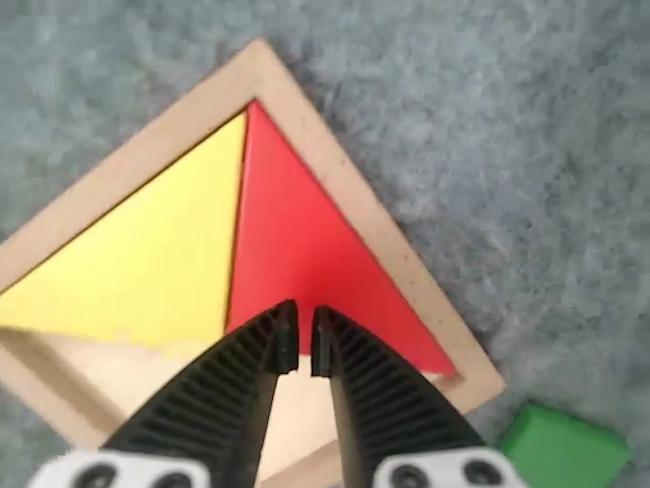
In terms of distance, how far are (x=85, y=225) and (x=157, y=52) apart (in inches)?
1.88

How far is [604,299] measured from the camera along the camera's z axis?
0.140m

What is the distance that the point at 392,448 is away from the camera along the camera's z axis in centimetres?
8.0

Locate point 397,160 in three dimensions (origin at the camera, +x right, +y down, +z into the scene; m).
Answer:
(0.017, -0.023, 0.125)

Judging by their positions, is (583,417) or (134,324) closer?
(134,324)

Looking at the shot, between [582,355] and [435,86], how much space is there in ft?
0.317

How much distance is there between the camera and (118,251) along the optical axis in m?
0.120

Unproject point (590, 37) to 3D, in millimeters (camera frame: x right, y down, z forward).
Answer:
(65, -53, 117)

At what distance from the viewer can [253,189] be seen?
4.57 inches

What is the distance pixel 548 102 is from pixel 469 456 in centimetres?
9.2

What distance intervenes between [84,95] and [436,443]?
11.5 cm

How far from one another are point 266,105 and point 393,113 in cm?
3.4

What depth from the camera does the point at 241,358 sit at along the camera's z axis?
102 mm

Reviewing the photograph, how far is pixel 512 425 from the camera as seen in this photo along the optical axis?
155 millimetres

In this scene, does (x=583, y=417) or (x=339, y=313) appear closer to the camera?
(x=339, y=313)

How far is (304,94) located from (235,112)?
0.057 ft

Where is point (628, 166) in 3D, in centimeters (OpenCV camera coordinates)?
(8.1, -2.2, 12.8)

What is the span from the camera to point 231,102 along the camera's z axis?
110 millimetres

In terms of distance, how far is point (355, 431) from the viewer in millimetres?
83

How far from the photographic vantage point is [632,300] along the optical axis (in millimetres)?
141
